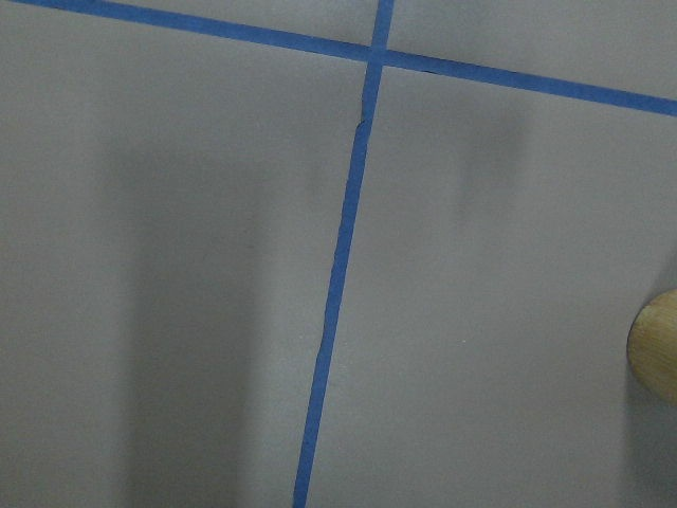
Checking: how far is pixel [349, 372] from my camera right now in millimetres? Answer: 346 millimeters.
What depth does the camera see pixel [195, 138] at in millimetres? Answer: 327 millimeters.
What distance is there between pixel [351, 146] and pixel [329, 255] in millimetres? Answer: 75 millimeters.
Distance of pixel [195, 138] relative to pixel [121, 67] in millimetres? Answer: 66 millimeters.
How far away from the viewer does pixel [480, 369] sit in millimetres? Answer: 345 millimeters.
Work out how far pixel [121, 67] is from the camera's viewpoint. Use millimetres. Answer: 321 millimeters.
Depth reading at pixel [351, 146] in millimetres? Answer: 328 millimeters.
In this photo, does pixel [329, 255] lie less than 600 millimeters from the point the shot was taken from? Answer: Yes.
